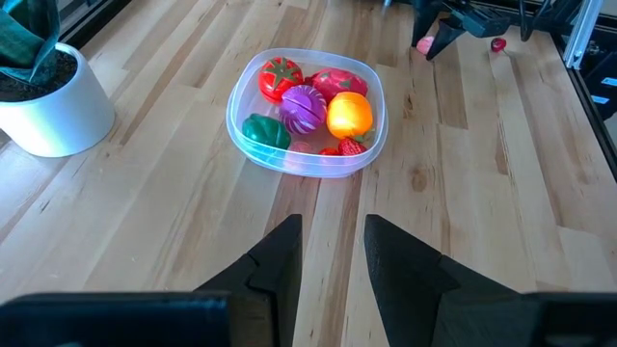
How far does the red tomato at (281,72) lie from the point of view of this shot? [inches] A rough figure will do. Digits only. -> 14
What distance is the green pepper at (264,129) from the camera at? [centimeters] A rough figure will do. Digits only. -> 32
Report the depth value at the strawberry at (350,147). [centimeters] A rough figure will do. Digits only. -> 32
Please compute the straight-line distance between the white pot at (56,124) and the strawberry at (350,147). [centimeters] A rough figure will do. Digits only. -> 28
